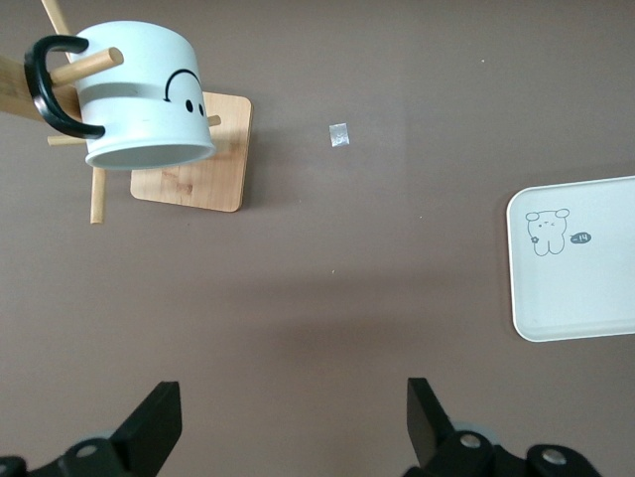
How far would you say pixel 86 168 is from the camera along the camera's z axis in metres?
0.560

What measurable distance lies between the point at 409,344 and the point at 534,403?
0.205 m

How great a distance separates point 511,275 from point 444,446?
1.631 ft

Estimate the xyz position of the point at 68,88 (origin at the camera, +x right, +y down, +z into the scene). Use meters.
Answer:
(-0.173, -0.106, 0.262)

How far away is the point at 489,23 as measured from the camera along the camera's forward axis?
0.509 m

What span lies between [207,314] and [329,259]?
201 millimetres

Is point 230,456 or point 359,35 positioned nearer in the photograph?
point 359,35

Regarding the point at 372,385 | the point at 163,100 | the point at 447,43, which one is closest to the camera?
the point at 163,100

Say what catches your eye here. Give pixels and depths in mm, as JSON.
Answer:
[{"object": "cup", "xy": [145, 100], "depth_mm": 261}, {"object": "small scrap", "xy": [339, 136], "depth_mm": 536}, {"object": "tray", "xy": [575, 261], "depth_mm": 536}]

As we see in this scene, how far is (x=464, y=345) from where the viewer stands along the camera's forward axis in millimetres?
558

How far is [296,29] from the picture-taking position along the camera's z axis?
523mm

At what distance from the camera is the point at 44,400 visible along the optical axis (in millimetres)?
604

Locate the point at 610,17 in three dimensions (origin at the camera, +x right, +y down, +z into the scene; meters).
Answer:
(0.379, -0.294, 0.500)

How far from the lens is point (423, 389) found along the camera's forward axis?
13.6 cm

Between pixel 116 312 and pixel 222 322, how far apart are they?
16.5 centimetres

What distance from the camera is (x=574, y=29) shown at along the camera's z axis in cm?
50.4

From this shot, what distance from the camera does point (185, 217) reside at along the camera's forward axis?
561mm

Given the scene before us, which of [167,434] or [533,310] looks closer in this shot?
[167,434]
